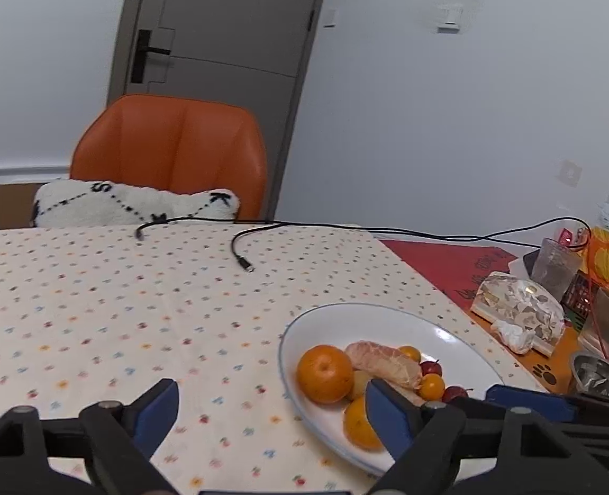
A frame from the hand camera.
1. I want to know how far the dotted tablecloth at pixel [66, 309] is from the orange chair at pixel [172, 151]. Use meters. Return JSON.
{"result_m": 0.686}
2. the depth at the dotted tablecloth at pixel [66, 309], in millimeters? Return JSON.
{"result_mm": 316}
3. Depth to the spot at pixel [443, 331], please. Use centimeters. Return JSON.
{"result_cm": 36.9}
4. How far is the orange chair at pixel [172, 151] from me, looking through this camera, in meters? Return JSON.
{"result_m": 0.924}
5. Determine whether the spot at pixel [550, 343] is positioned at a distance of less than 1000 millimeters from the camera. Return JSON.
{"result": true}
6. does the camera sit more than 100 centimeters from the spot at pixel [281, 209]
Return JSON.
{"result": true}
